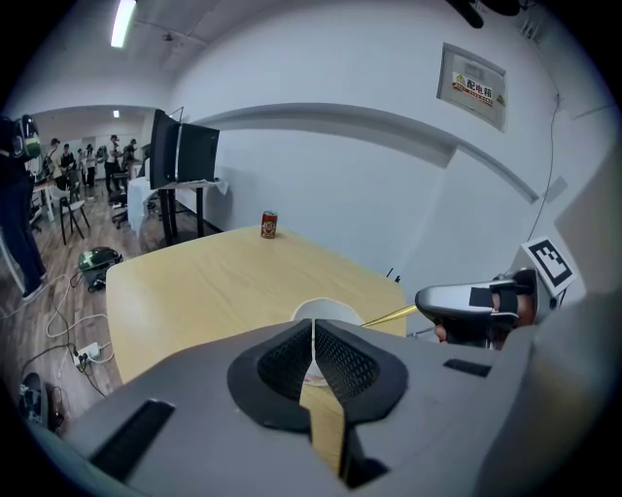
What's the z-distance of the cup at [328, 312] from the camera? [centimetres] Roughly 19.8 centimetres from the viewpoint.
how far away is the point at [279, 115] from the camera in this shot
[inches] About 39.3 inches.
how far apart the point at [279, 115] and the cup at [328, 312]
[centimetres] Roughly 149.0 centimetres in a straight line.
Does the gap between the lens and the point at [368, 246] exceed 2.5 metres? no
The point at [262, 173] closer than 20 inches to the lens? no
